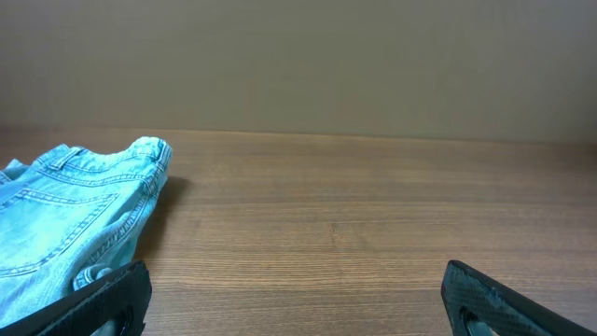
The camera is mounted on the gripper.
Q: How far to go forward till I'm level with the denim near column 79, row 197? Answer in cm. Reply in plain English.
A: Around 24.2 centimeters forward.
Q: what's the side-to-side gap from the fingers to the denim near column 79, row 197
Answer in cm. Reply in plain English.
A: My estimate is 26.8 centimeters to the left.
